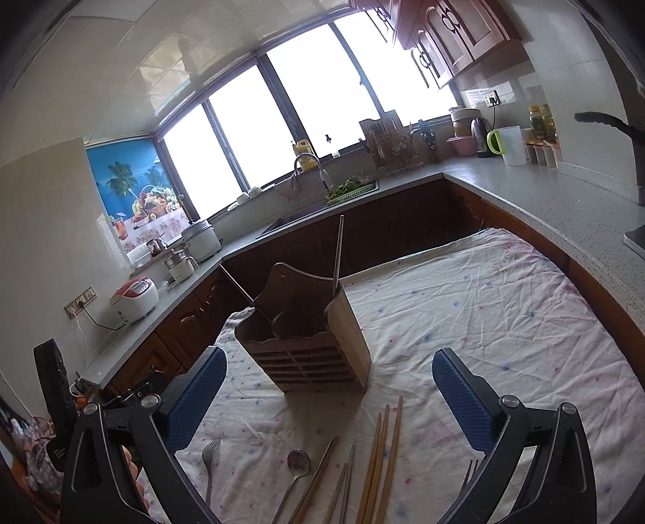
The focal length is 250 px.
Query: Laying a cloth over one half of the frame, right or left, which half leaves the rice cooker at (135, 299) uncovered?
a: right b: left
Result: a
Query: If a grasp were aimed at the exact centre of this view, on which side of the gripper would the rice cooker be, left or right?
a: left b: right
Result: a
